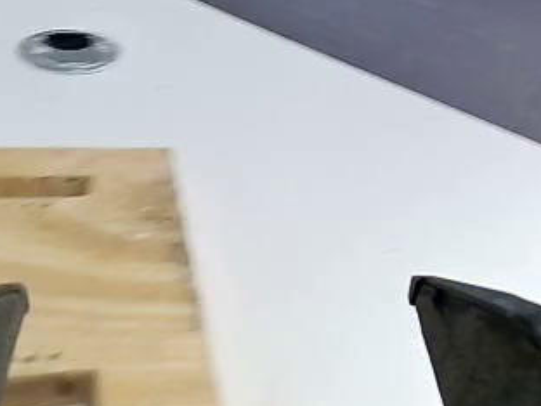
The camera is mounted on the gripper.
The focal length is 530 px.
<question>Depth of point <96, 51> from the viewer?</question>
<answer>34.8 cm</answer>
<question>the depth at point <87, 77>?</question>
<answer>32.4 cm</answer>
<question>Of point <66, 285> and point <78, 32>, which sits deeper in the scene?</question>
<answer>Point <78, 32></answer>
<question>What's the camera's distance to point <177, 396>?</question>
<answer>14.5 cm</answer>
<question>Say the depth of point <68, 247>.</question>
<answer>17.5 cm</answer>
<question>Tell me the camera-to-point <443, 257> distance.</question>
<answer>25.6 cm</answer>
